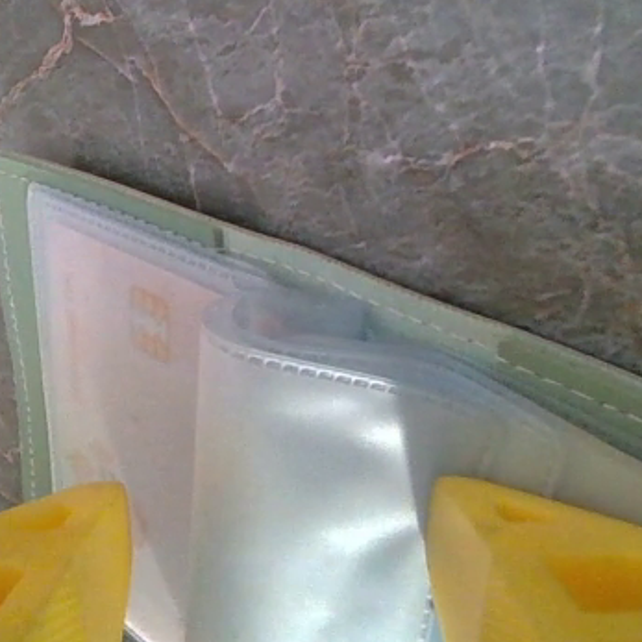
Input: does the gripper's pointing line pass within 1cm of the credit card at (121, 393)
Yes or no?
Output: no
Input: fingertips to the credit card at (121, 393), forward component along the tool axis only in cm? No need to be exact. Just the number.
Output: 3
